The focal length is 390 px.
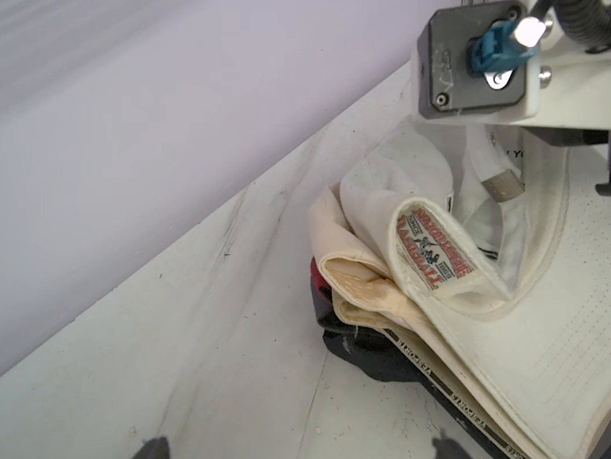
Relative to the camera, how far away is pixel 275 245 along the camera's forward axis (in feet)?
1.42

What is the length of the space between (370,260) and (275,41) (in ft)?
1.16

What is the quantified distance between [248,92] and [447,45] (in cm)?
36.9

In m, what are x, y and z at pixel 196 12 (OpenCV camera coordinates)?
(-0.110, -0.203, 0.394)

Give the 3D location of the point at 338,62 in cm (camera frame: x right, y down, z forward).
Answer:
(4.5, -21.5, 54.0)

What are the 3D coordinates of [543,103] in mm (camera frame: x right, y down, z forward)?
(89, -44, 146)

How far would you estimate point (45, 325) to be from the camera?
0.44 m

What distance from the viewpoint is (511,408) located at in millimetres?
201

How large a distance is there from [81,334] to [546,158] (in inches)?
18.04

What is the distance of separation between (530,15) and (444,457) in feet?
0.41

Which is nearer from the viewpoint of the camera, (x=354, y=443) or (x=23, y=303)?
(x=354, y=443)

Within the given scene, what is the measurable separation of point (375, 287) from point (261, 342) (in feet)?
0.63

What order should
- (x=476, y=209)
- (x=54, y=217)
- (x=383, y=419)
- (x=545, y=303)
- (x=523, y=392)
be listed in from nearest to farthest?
(x=523, y=392) < (x=545, y=303) < (x=476, y=209) < (x=383, y=419) < (x=54, y=217)

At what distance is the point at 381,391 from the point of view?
0.31m

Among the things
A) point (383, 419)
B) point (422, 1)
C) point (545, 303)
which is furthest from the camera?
point (422, 1)

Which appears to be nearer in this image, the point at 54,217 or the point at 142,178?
the point at 54,217

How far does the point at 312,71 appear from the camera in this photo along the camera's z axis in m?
0.52

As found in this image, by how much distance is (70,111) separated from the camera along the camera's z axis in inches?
14.32

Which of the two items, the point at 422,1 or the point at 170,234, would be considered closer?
the point at 170,234

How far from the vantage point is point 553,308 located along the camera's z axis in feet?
0.81

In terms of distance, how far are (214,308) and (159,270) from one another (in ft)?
0.31

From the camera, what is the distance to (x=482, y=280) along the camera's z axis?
195 millimetres

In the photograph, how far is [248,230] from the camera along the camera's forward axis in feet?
1.49
